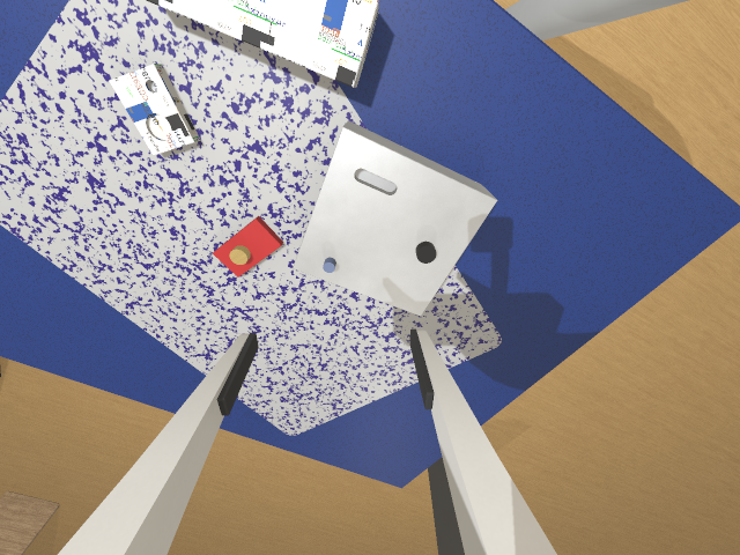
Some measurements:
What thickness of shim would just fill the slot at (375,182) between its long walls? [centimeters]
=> About 1.1 cm
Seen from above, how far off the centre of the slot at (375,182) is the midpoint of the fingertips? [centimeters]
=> About 1.8 cm
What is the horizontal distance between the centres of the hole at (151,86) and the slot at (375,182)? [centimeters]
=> About 20.1 cm
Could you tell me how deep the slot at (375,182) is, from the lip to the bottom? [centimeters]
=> About 1.0 cm
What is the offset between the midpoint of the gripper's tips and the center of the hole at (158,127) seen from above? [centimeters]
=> About 18.6 cm
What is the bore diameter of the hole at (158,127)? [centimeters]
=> About 2.2 cm
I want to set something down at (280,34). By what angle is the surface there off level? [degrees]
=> About 0°
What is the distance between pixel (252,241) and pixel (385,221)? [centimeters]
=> About 15.2 cm
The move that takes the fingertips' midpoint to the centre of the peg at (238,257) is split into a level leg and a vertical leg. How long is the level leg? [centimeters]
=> About 15.4 cm
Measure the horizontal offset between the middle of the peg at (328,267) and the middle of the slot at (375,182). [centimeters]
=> About 8.8 cm
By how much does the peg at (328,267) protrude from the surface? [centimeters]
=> About 1.0 cm
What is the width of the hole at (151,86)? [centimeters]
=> About 0.9 cm
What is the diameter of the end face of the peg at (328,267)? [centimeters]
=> About 1.1 cm
